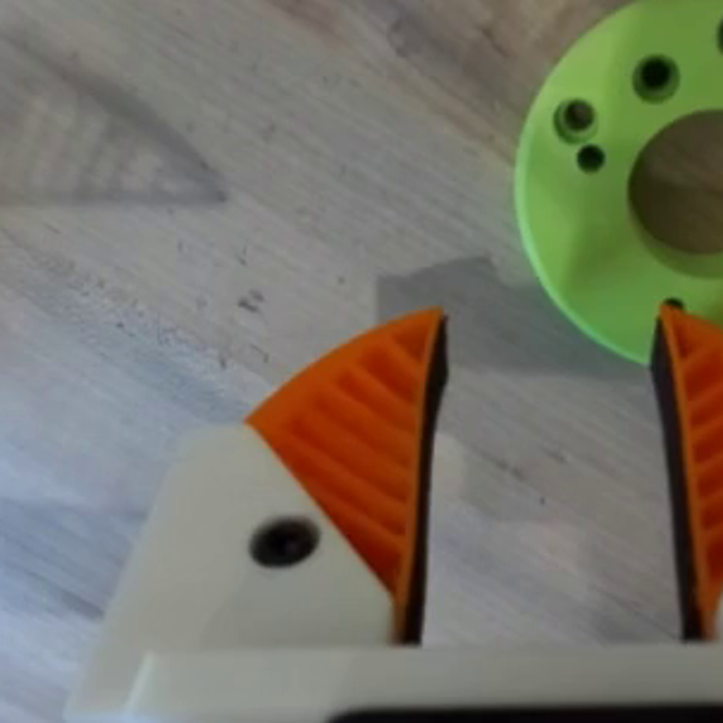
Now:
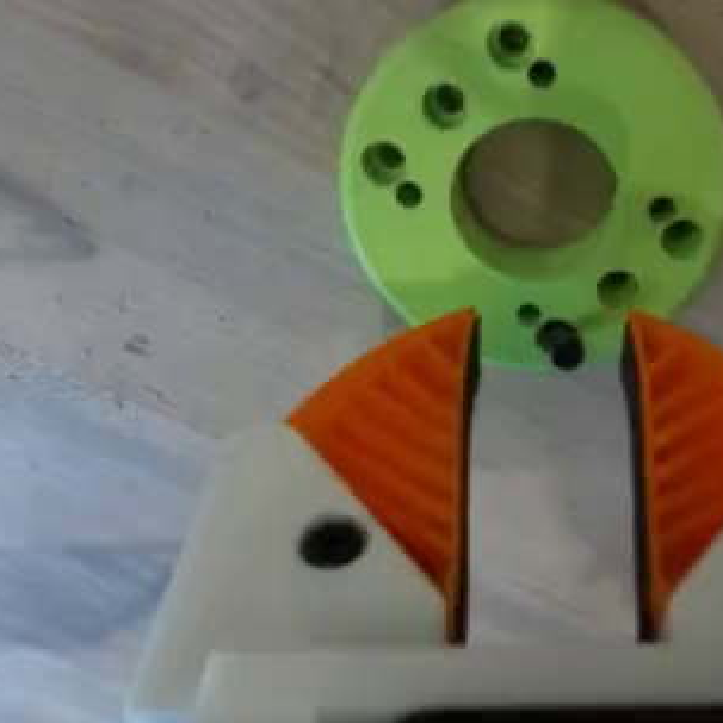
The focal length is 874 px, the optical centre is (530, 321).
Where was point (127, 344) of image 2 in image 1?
[241, 300]
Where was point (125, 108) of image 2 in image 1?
[278, 54]
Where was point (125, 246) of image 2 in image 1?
[255, 197]
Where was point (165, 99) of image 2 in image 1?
[320, 47]
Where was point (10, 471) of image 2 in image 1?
[100, 424]
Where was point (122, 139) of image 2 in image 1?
[271, 86]
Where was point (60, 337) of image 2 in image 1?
[175, 287]
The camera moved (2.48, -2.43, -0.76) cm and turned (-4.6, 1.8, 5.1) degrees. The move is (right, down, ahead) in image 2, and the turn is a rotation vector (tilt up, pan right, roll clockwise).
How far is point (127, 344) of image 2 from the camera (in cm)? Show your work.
Match in image 1: (241, 300)
Lens distortion: small
Without the rotation = (241, 300) rotated by (4.6, -1.8, -5.1) degrees = (205, 256)
Disparity in y = 256 - 344 = -88 px
Pixels from centre = 256 - 321 = -65 px
Depth = (focal length · move down - pixels from centre · move ahead) / disparity = (874 · (-2.43) - (-65) · (-0.76)) / (-88) = (-2123.82 - 49.4) / (-88) = -2173.22 / (-88) = 24.7 cm
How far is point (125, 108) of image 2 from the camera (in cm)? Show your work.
Match in image 1: (278, 54)
Lens distortion: small
Without the rotation = (278, 54) rotated by (4.6, -1.8, -5.1) degrees = (214, -2)
Disparity in y = -2 - 108 = -110 px
Pixels from centre = -2 - 321 = -323 px
Depth = (focal length · move down - pixels from centre · move ahead) / disparity = (874 · (-2.43) - (-323) · (-0.76)) / (-110) = (-2123.82 - 245.48) / (-110) = -2369.3 / (-110) = 21.5 cm
